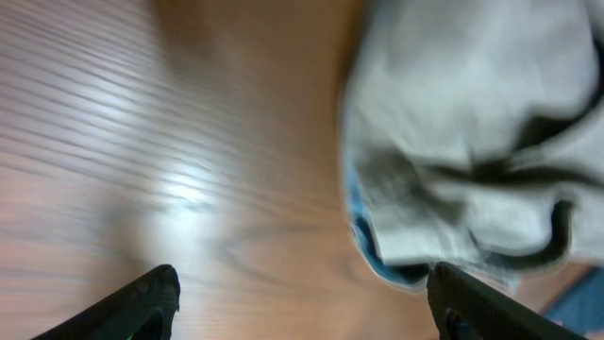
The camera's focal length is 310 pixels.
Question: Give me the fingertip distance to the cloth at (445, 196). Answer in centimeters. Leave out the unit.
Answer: 14.1

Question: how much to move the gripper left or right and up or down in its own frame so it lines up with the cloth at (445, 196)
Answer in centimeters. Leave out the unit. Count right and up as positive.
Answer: (9.3, -3.1)

